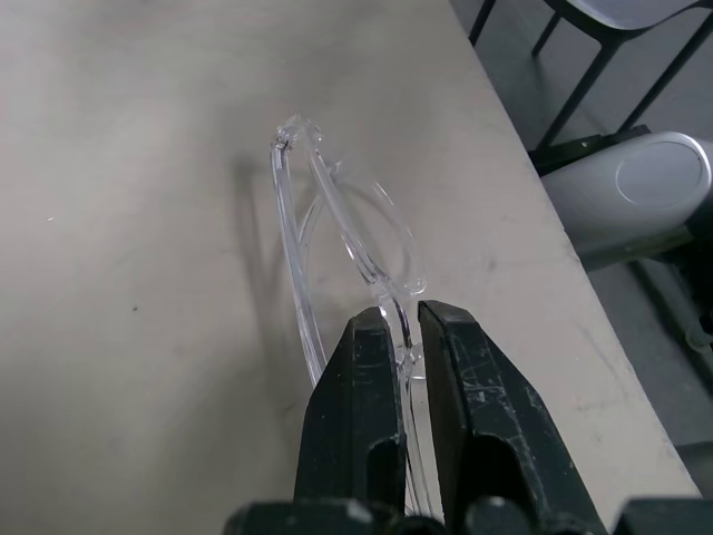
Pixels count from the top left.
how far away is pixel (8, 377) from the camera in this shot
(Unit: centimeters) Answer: Around 10.8 centimetres.
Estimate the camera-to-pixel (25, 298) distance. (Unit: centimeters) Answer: Around 11.6 centimetres.
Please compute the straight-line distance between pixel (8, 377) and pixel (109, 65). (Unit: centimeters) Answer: Around 10.5 centimetres.
